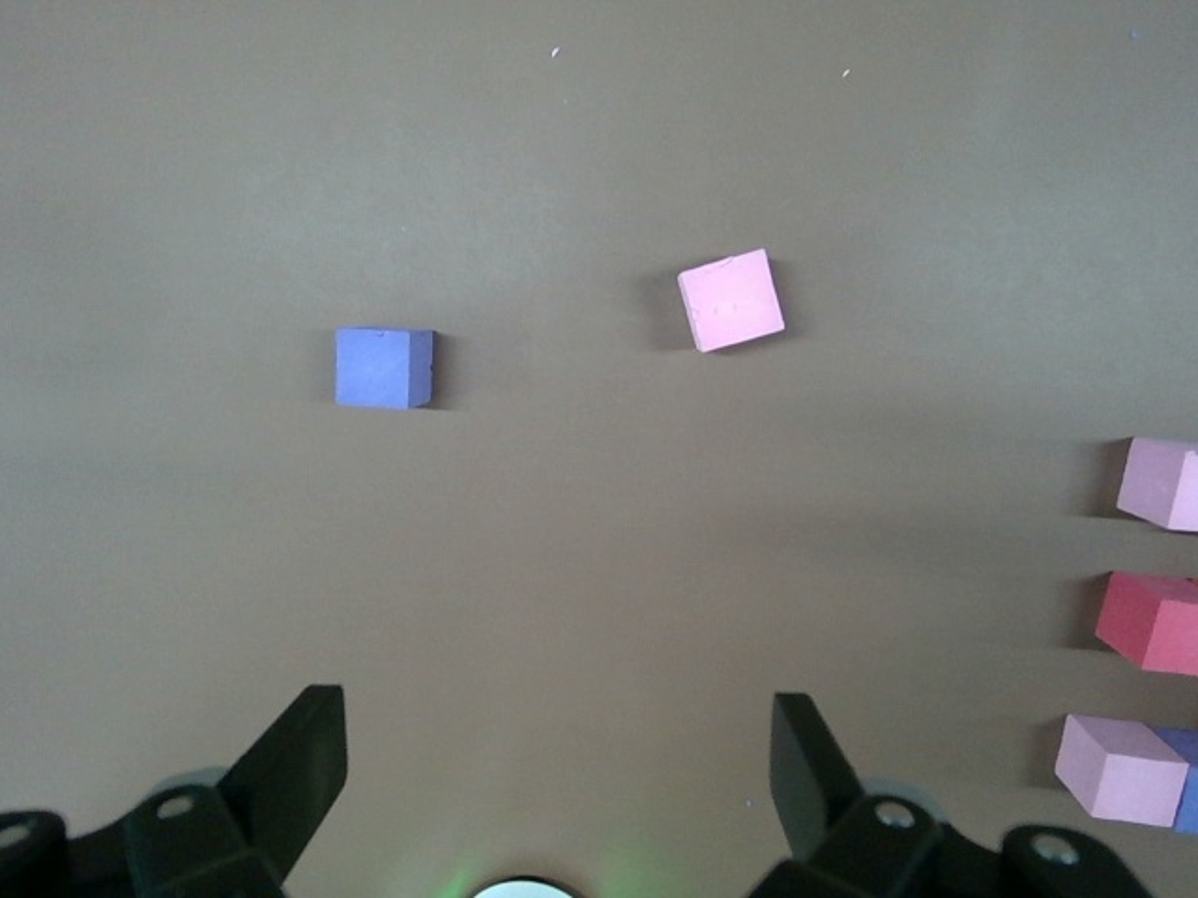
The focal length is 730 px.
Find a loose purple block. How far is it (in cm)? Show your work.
Location: (382, 365)
Endpoints: (336, 368), (433, 368)
Apparent span = 433 − 336 = 97 px
True span ≈ 7.5 cm
Distance from the camera = focal length × true span ÷ apparent span = 730 × 7.5 ÷ 97 = 56.4 cm
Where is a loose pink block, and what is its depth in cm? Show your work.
Location: (732, 300)
Endpoints: (687, 313), (776, 289)
Apparent span = √((776 − 687)² + (313 − 289)²) = 92 px
True span ≈ 6.5 cm
Distance from the camera = focal length × true span ÷ apparent span = 730 × 6.5 ÷ 92 = 51.6 cm
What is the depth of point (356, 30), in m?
0.56
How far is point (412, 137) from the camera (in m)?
0.57
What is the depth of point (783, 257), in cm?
57.1
